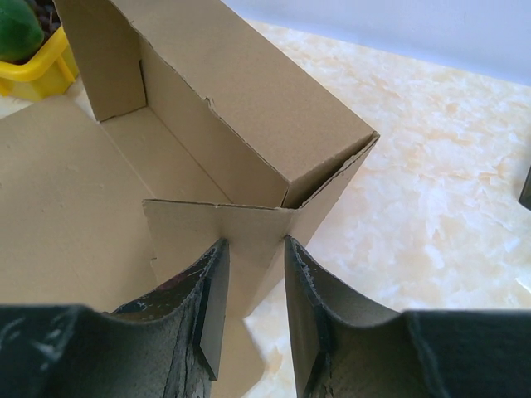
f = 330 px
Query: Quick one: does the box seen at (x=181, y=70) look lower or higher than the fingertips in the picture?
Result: higher
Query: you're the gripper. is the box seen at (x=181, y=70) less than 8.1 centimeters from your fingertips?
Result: no
